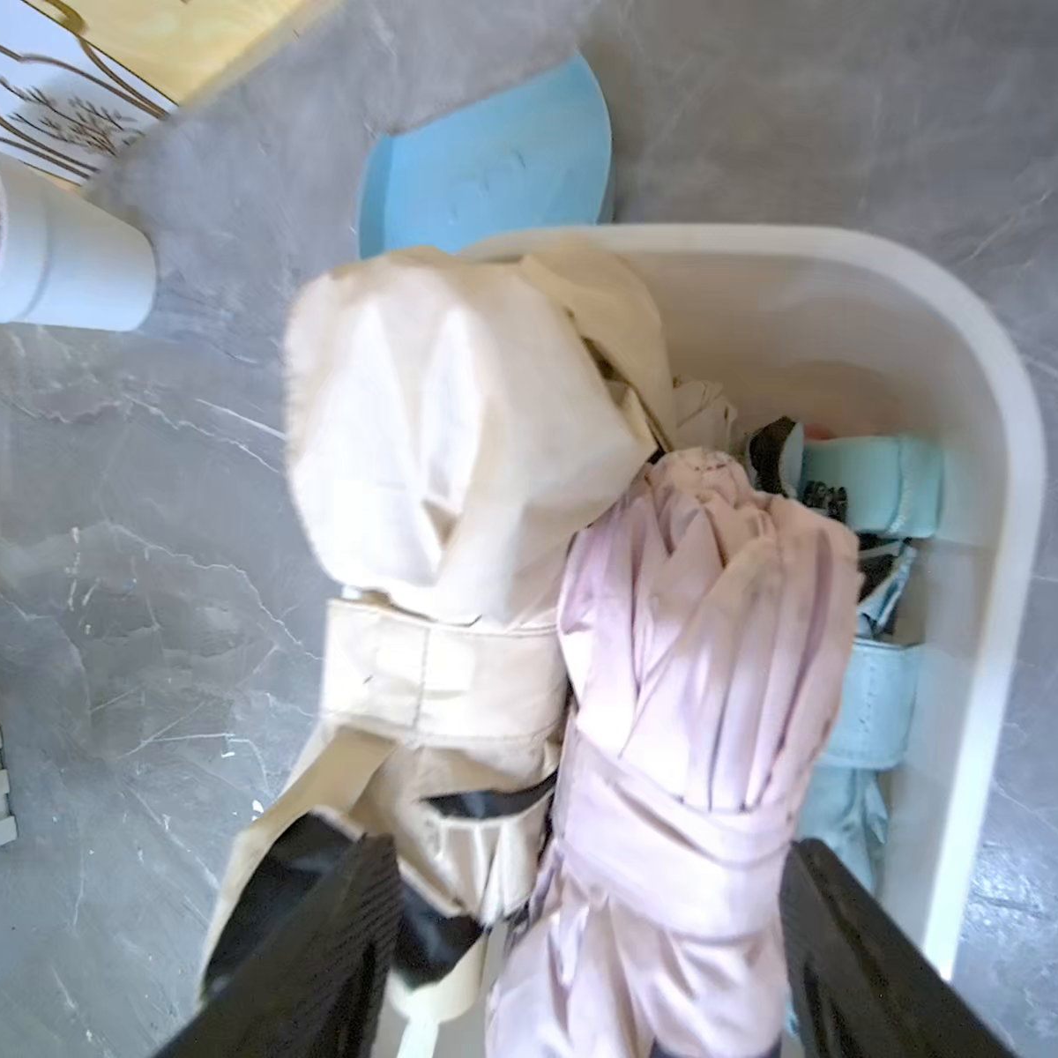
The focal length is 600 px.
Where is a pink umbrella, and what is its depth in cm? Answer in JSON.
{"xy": [710, 589], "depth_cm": 12.2}
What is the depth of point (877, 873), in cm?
15.7
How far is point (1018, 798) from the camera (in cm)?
23.6
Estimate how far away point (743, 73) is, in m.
0.270
